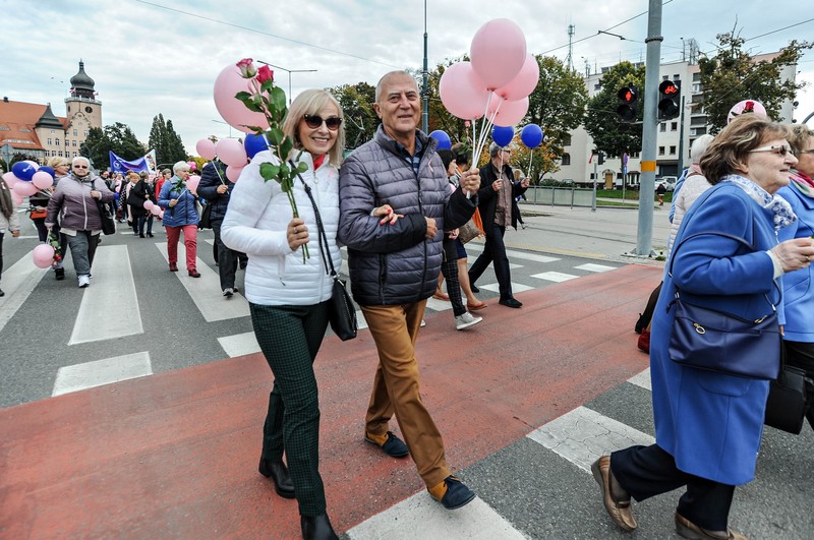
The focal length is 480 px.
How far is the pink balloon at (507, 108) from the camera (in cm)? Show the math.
Edge pixels: (488, 110), (527, 110)
Physical size ≈ 35.2 cm
Size in the image = 527 − 488 = 39 px
Distance from the camera = focal length × physical size ÷ size in the image = 480 × 35.2 ÷ 39 = 433.2 cm
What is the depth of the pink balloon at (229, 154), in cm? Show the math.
Edge pixels: (215, 152), (246, 152)
Physical size ≈ 30.2 cm
Size in the image = 246 − 215 = 31 px
Distance from the camera = focal length × physical size ÷ size in the image = 480 × 30.2 ÷ 31 = 467.6 cm
